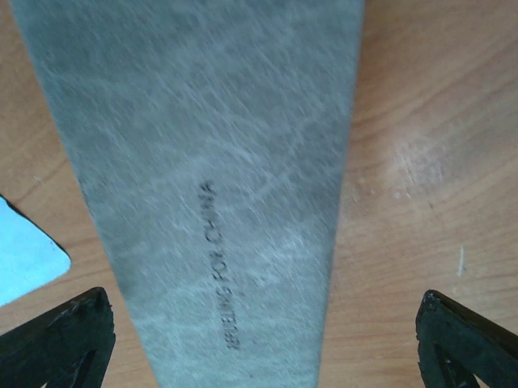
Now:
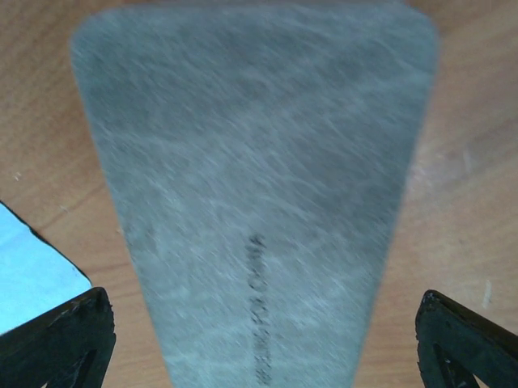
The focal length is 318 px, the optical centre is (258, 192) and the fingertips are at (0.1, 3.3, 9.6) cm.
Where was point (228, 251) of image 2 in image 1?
[181, 201]
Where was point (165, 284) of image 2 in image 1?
[124, 239]
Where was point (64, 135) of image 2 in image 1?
[32, 102]
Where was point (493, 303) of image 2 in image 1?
[467, 271]
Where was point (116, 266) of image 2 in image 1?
[92, 239]
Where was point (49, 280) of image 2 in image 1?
[29, 256]
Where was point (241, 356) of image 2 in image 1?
[207, 318]
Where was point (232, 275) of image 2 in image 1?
[188, 227]
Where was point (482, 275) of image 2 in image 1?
[455, 240]
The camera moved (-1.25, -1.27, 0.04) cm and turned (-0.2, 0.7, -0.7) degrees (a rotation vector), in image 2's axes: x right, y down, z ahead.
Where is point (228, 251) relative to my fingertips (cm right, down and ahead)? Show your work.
In image 1: (181, 201)
Lens distortion: small
Without the rotation = (181, 201) rotated by (0.2, -0.7, 0.7) degrees = (177, 199)
Parallax in y = 199 − 251 = -52 px
Pixels from centre = 199 − 192 = 7 px
Depth = (focal length × move down − pixels from centre × move ahead) / parallax = (318 × (-1.27) − 7 × 0.04) / (-52) = (-403.86 − 0.28) / (-52) = -404.14 / (-52) = 7.8 cm
Right of the camera = (x − centre x) × depth / focal length = (228 − 258) × 7.8 / 318 = -0.7 cm
Down from the camera = (y − centre y) × depth / focal length = (251 − 192) × 7.8 / 318 = 1.4 cm
From the fingertips = (right, down, depth) − fingertips = (-0.7, 1.4, 7.8) − (0.1, 3.3, 9.6) = (-0.8, -1.9, -1.8) cm
Between the fingers? no
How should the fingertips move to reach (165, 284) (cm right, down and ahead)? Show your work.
In image 1: (124, 239)
Lens distortion: small
Without the rotation = (124, 239) rotated by (0.2, -0.7, 0.7) degrees = (119, 236)
Parallax in y = 236 − 284 = -48 px
Pixels from centre = 236 − 192 = 44 px
Depth = (focal length × move down − pixels from centre × move ahead) / parallax = (318 × (-1.27) − 44 × 0.04) / (-48) = (-403.86 − 1.76) / (-48) = -405.62 / (-48) = 8.5 cm
Right of the camera = (x − centre x) × depth / focal length = (165 − 258) × 8.5 / 318 = -2.5 cm
Down from the camera = (y − centre y) × depth / focal length = (284 − 192) × 8.5 / 318 = 2.5 cm
From the fingertips = (right, down, depth) − fingertips = (-2.5, 2.5, 8.5) − (0.1, 3.3, 9.6) = (-2.6, -0.8, -1.1) cm
Between the fingers? maybe
